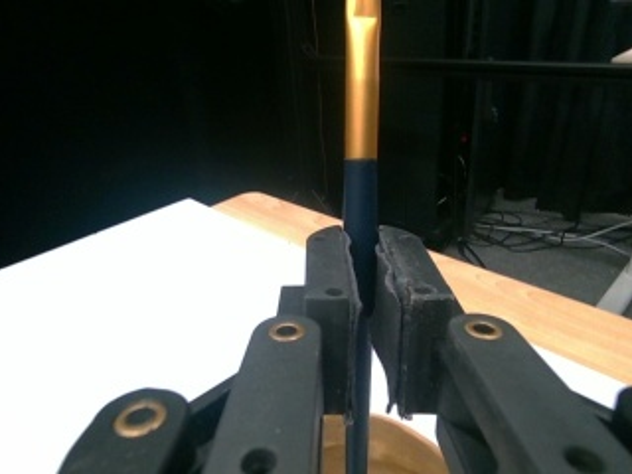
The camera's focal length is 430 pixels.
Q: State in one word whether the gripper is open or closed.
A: Closed
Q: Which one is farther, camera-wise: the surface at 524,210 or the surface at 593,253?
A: the surface at 524,210
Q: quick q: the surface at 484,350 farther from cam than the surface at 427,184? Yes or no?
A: no
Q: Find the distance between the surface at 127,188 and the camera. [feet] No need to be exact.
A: 3 ft
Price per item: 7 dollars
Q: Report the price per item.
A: 7 dollars
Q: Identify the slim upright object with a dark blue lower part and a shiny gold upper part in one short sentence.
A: It appears to be a paintbrush with a dark blue handle and a gold metal ferrule.
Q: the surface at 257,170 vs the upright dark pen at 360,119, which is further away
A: the surface at 257,170
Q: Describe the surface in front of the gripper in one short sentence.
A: It is a light wooden table partly covered by a large white sheet.
